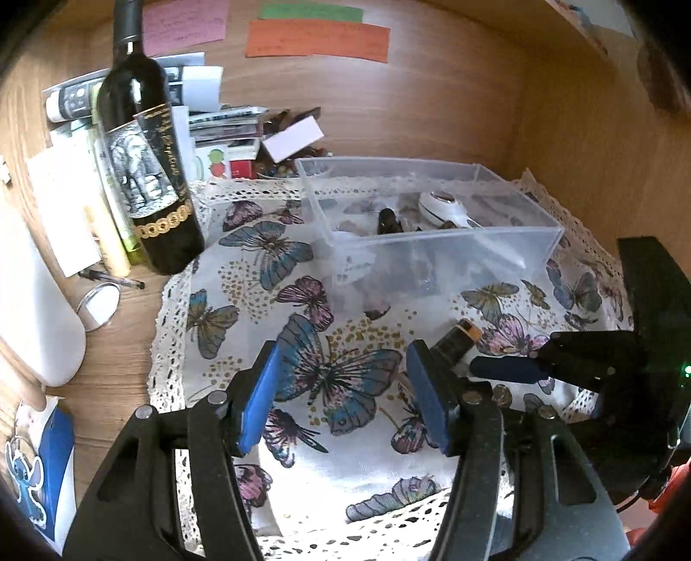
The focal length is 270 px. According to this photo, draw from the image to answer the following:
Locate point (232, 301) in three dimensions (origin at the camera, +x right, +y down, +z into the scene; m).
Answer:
(-0.092, 0.019, 0.201)

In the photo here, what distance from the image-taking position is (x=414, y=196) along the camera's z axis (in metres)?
0.364

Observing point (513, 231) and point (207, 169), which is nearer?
point (513, 231)

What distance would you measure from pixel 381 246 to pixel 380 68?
1.084 ft

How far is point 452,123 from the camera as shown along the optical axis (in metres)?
0.396

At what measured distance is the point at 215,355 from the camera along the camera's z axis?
0.534ft

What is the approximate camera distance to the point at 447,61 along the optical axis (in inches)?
12.07

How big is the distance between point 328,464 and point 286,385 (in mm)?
57

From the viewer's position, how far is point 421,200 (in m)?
0.299

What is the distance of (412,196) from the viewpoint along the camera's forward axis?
36.1 cm

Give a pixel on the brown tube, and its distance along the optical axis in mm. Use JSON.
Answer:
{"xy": [458, 341], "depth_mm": 178}

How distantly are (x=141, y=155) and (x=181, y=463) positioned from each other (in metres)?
0.219

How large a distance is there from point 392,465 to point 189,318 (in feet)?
0.592

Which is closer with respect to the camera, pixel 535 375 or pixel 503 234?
pixel 535 375

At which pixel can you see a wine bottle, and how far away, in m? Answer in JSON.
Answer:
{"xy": [147, 173], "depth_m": 0.157}

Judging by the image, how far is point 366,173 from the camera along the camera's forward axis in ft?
0.978

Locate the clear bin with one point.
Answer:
(432, 242)

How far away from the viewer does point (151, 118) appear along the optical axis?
134 mm

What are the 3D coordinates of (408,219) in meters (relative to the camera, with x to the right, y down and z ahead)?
(0.077, -0.075, 0.318)

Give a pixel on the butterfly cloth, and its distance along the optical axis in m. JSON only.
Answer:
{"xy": [242, 302], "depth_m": 0.201}

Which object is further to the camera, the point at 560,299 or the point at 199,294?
the point at 560,299
